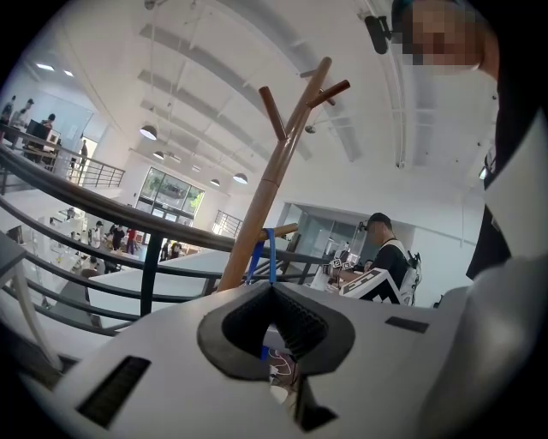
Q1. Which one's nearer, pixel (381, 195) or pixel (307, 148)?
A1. Pixel (381, 195).

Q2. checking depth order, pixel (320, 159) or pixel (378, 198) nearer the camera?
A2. Pixel (378, 198).

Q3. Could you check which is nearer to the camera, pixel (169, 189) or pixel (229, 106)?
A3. Pixel (229, 106).

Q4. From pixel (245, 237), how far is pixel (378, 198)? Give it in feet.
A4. Around 11.3 ft.

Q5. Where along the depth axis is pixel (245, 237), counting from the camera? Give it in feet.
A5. Around 0.6 ft.

